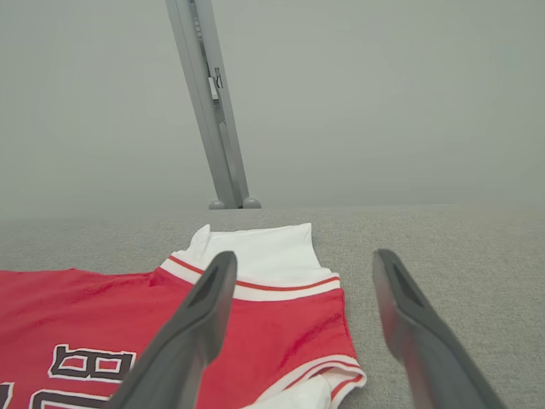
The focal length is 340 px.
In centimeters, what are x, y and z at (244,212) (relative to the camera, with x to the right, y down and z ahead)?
(-3.6, 1.1, 42.8)

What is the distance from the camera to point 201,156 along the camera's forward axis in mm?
715

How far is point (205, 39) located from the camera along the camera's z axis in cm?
61.8

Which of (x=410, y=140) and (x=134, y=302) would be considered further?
(x=410, y=140)

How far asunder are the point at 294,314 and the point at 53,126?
2.428 feet

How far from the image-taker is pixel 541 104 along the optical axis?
52.7cm

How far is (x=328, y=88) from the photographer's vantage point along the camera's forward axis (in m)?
0.604

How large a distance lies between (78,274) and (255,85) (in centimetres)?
45.2

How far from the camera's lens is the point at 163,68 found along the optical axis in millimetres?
645

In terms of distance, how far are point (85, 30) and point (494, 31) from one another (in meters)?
0.684

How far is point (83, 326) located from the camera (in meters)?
0.254

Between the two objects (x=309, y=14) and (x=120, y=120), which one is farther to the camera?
(x=120, y=120)

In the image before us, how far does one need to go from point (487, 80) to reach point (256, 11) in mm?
394

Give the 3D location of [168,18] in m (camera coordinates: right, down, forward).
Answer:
(-0.175, -0.312, 0.605)

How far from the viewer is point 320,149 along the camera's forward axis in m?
0.660

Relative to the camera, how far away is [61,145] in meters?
0.770

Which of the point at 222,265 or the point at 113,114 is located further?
the point at 113,114
